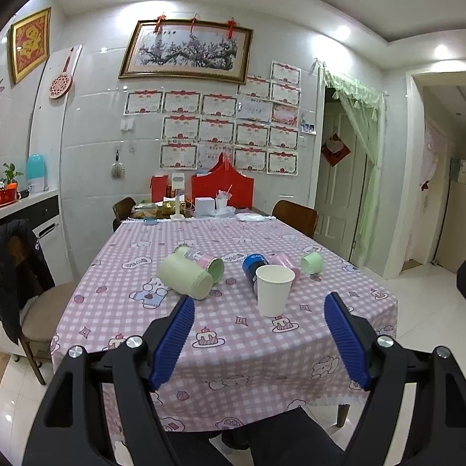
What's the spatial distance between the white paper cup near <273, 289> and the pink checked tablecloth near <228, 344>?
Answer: About 0.126 meters, straight-line.
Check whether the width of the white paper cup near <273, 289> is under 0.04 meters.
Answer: No.
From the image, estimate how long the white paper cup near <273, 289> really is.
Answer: Around 0.104 meters long.
